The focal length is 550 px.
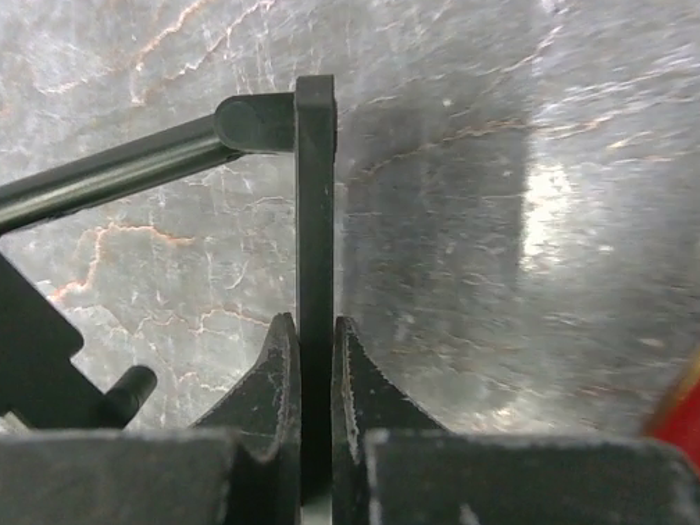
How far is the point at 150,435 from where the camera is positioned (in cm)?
3.4

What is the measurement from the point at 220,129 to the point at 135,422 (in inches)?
8.54

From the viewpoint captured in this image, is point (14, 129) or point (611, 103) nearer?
point (611, 103)

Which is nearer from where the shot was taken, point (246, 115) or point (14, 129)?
point (246, 115)

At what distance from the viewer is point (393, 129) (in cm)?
17.9

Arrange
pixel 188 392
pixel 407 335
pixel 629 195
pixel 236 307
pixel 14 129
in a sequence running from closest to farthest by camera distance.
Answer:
pixel 629 195, pixel 407 335, pixel 236 307, pixel 188 392, pixel 14 129

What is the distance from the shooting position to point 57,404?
0.504ft

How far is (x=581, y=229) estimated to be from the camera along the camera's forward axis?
14.9cm

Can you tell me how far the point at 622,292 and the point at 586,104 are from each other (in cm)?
5.0

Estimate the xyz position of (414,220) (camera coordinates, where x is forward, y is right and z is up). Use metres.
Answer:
(0.177, 0.021, 0.014)

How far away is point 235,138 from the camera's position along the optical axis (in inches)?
4.68

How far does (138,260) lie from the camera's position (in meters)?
0.268

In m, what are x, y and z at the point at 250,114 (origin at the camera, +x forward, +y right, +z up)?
(0.118, -0.022, 0.033)

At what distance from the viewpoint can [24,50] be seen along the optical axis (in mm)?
317

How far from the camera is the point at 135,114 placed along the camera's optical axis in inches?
10.16

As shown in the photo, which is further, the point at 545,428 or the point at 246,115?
the point at 545,428

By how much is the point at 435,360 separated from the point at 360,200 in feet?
0.195

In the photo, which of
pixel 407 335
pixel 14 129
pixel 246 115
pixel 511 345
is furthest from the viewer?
pixel 14 129

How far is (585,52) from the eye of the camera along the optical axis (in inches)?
5.65

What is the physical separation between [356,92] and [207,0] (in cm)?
8.9

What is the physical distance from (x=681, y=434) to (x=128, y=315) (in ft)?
0.803

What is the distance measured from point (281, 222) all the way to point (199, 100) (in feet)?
0.230

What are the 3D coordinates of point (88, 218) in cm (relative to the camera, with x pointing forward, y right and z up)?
(29.2, -14.4, 2.4)
